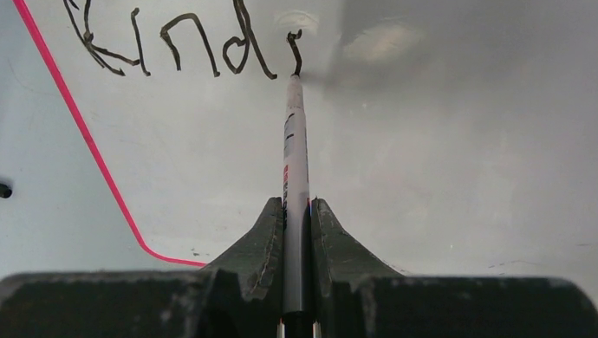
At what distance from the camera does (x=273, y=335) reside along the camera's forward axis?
0.272 feet

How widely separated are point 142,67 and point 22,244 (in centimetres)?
31.2

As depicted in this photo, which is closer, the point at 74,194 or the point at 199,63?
the point at 199,63

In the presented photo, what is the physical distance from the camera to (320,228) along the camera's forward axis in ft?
0.353

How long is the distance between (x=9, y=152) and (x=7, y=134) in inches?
0.80

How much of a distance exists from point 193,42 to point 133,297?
17.7cm

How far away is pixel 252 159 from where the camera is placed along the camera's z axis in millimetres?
240

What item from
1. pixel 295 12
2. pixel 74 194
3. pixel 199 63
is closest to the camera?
pixel 295 12

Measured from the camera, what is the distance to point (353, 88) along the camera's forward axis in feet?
0.639

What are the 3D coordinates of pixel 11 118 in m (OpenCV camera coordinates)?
(-0.311, -0.055, 0.401)

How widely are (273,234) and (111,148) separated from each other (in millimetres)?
192

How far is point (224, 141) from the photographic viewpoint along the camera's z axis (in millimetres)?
233

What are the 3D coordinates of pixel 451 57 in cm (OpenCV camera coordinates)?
(7.3, -5.3, 17.6)

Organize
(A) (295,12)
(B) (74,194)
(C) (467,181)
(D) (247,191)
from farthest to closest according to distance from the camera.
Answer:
(B) (74,194), (D) (247,191), (C) (467,181), (A) (295,12)

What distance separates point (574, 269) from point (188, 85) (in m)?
0.295

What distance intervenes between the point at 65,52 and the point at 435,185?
0.229m

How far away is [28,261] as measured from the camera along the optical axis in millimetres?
392

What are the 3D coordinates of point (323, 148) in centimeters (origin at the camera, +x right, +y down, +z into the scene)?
(1.5, -1.2, 22.6)

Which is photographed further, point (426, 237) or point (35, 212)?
point (35, 212)

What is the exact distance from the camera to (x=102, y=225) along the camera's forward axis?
1.264 feet

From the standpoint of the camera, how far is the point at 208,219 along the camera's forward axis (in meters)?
0.291

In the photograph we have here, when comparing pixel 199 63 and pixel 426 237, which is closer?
pixel 199 63

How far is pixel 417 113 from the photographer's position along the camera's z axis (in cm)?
20.0
